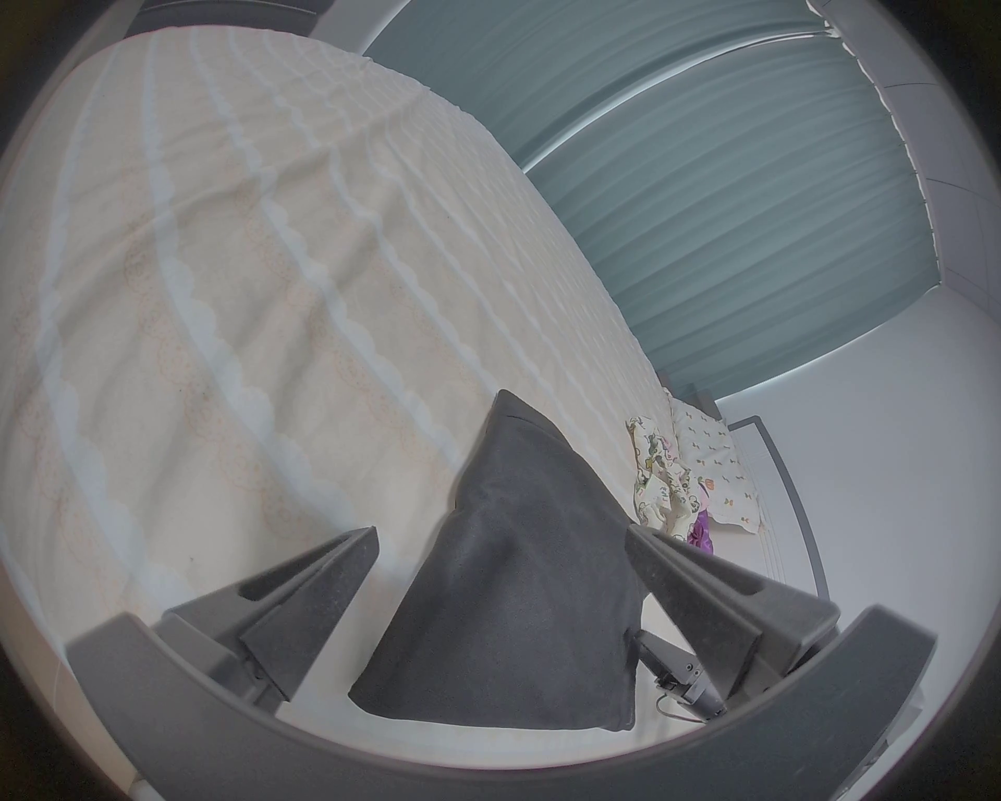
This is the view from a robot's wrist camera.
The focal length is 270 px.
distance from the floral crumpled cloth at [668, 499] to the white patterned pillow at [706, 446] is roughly 905 millimeters
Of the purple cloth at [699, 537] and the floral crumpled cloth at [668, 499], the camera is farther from the purple cloth.
